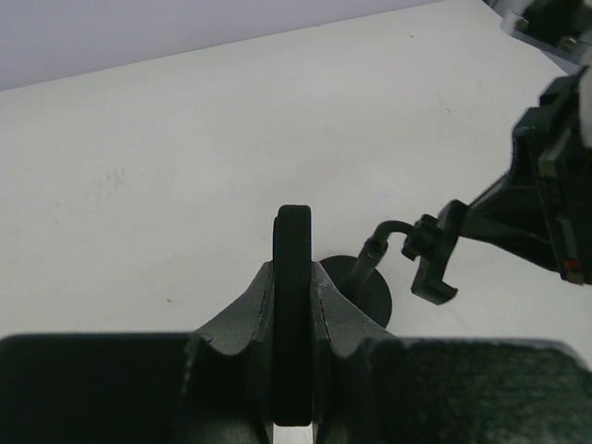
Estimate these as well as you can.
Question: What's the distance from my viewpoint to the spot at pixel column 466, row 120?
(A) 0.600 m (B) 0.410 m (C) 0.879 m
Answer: A

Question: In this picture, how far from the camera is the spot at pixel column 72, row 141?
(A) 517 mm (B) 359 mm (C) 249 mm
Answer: A

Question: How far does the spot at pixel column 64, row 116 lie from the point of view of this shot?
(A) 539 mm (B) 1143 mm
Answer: A

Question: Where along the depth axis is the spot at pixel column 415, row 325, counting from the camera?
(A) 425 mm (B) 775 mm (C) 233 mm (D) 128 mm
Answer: A

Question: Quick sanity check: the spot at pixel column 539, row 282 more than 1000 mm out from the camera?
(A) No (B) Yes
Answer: A

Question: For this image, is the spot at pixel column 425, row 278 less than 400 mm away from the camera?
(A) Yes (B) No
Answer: A

